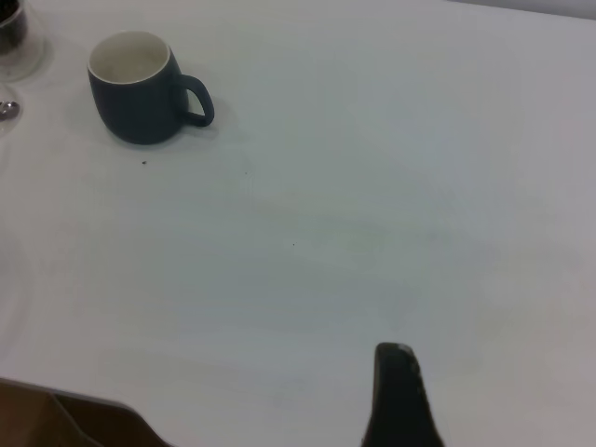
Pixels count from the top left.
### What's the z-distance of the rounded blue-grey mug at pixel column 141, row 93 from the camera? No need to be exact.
54 cm.

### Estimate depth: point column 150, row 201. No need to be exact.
57 cm.

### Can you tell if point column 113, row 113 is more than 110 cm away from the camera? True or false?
False.

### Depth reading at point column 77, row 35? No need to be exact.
70 cm.

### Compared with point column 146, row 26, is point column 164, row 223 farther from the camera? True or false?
False.

